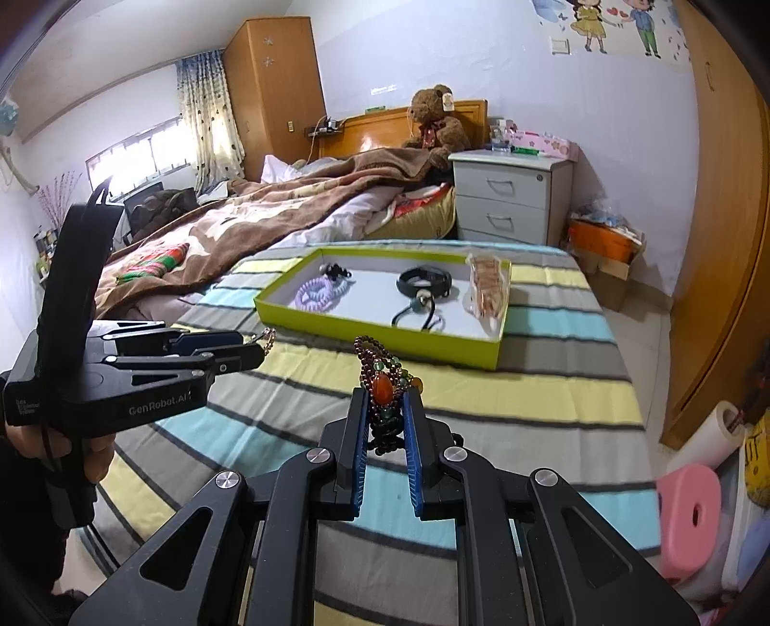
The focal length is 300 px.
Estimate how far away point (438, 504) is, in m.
0.066
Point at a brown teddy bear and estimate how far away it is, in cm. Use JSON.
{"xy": [442, 133], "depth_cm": 105.6}
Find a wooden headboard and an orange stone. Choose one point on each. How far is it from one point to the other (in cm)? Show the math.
Wooden headboard: at (386, 129), depth ~ 158.9 cm
Orange stone: at (380, 385), depth ~ 12.1 cm
Difference across the image ~ 125.6 cm
Depth difference = 158.9 - 12.1 = 146.8 cm
Total distance = sqrt(difference across the image**2 + depth difference**2) = sqrt(125.6**2 + 146.8**2) = 193.2 cm
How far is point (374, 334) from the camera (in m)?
0.273
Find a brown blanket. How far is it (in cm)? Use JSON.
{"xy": [225, 231], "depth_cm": 89.5}
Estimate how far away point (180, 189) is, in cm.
206.3
